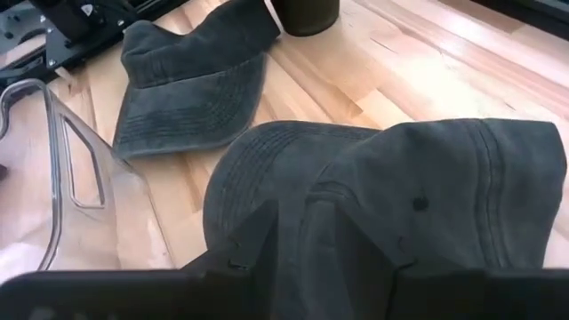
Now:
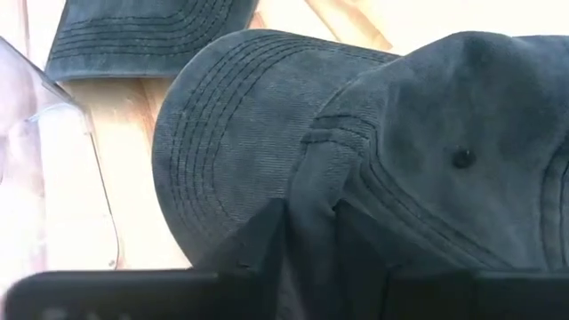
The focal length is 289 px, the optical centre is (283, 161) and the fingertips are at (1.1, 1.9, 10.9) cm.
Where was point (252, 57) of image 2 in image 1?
[267, 145]
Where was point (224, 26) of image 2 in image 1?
[240, 107]
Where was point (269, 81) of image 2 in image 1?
[280, 161]
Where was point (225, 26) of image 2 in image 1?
[241, 107]
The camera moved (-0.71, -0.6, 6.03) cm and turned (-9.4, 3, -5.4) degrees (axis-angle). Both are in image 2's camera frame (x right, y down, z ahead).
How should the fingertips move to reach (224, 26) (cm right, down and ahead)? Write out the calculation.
Same point in image 1: (240, 107)
Lens distortion: small, but the shift is too small to rely on once the turn is undone
Depth ≈ 18.5 cm
Right of the camera = (x - centre x) × depth / focal length = (224 - 283) × 18.5 / 289 = -3.8 cm
Down from the camera = (y - centre y) × depth / focal length = (26 - 161) × 18.5 / 289 = -8.6 cm
Offset = (right, down, depth) - fingertips = (-3.8, -8.6, 18.5) - (1.1, 1.9, 10.9) = (-4.9, -10.5, 7.6) cm
Between the fingers? no
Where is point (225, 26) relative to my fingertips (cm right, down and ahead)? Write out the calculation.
Same point in image 1: (241, 107)
Lens distortion: small, but the shift is too small to rely on once the turn is undone
Depth ≈ 18.5 cm
Right of the camera = (x - centre x) × depth / focal length = (225 - 283) × 18.5 / 289 = -3.7 cm
Down from the camera = (y - centre y) × depth / focal length = (26 - 161) × 18.5 / 289 = -8.6 cm
Offset = (right, down, depth) - fingertips = (-3.7, -8.6, 18.5) - (1.1, 1.9, 10.9) = (-4.8, -10.5, 7.6) cm
Between the fingers? no
